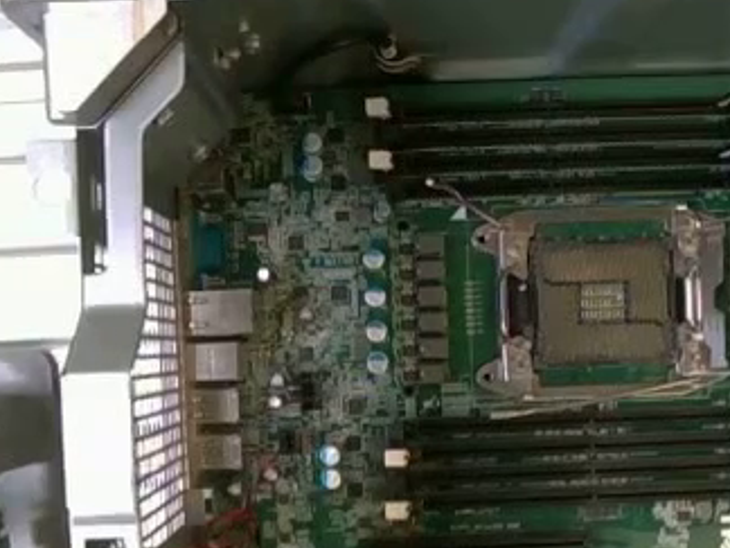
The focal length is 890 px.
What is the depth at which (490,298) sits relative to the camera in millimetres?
359

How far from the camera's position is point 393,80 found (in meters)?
0.360

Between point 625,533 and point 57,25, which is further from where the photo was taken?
point 625,533

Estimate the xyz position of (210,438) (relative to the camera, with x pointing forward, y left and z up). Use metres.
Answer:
(0.341, 0.060, -0.064)

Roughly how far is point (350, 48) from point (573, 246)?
117 millimetres

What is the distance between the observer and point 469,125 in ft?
1.194

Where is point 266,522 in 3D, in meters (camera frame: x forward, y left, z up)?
(0.353, 0.040, -0.101)

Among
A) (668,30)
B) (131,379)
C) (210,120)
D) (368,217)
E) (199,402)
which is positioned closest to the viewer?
(131,379)

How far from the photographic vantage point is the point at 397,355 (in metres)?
0.358

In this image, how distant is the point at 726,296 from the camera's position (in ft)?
1.166

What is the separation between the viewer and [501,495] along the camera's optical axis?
1.147ft

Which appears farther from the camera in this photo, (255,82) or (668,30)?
(255,82)

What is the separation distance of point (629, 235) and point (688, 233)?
0.023 metres

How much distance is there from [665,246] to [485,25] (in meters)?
0.118

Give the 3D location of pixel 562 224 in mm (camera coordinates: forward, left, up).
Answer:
(361, -80, 19)

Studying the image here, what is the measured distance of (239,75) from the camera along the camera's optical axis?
0.334m

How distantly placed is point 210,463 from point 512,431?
0.120m

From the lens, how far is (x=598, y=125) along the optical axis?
36.3 centimetres

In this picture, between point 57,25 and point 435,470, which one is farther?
point 435,470

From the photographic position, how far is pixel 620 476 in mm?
349

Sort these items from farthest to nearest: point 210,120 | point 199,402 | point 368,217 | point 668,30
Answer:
point 368,217 → point 199,402 → point 668,30 → point 210,120

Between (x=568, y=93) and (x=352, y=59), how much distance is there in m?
0.093

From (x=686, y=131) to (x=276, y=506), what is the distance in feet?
0.734
